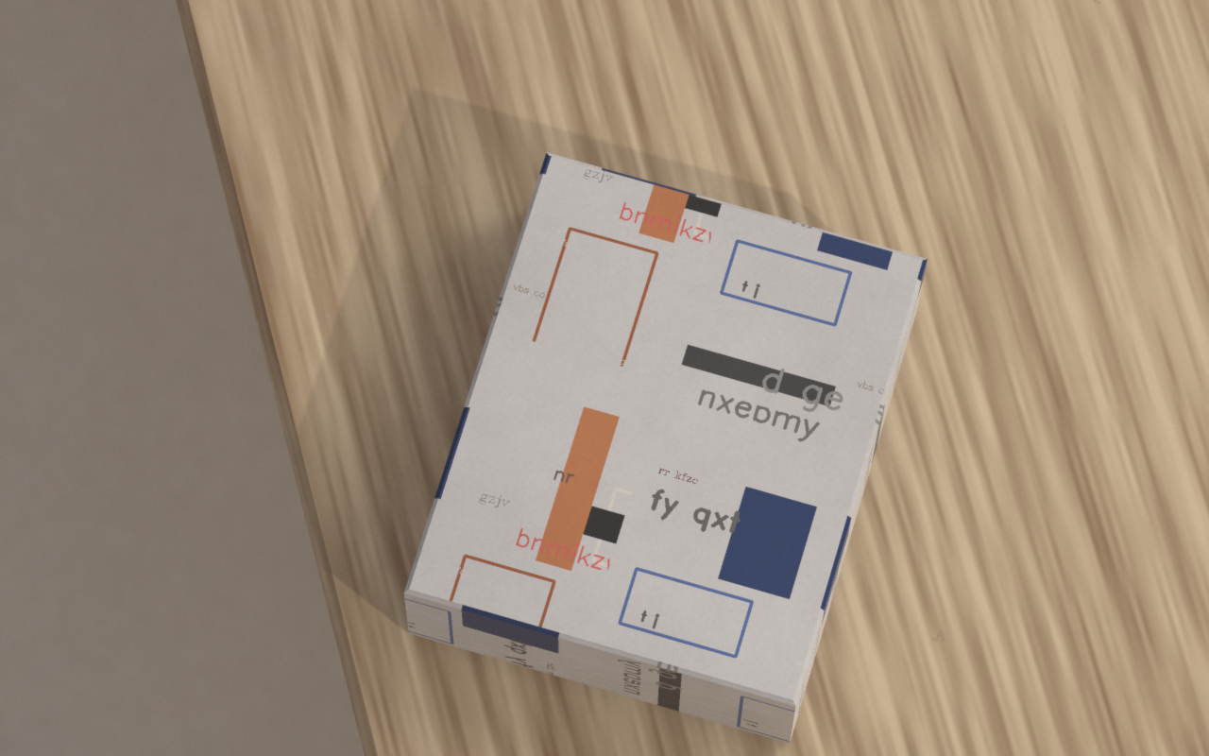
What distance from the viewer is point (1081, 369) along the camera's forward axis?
94.8 cm

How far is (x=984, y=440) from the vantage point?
0.943 metres

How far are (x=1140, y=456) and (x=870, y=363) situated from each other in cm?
6.2

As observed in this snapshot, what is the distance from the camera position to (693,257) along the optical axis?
924mm

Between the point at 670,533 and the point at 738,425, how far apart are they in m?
0.025

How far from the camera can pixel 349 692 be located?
937 millimetres

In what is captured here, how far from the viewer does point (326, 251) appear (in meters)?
0.955

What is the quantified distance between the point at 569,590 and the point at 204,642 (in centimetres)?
74.7

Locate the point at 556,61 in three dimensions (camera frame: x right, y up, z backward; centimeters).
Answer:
(-0.9, 6.3, -96.8)

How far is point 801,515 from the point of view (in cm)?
90.8

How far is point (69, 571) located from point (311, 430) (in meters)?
0.715

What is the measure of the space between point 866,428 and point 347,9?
0.469 feet

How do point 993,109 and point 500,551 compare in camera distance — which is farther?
point 993,109

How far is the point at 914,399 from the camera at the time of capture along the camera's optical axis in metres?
0.946

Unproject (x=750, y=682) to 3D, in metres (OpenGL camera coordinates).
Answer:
(0.027, -0.056, -0.897)

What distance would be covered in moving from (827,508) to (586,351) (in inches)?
2.16

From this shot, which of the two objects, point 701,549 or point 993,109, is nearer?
point 701,549

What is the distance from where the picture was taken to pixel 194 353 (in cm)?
167.0

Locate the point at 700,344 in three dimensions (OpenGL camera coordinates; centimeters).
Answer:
(1.8, 0.6, -91.8)

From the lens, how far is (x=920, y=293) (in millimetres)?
942
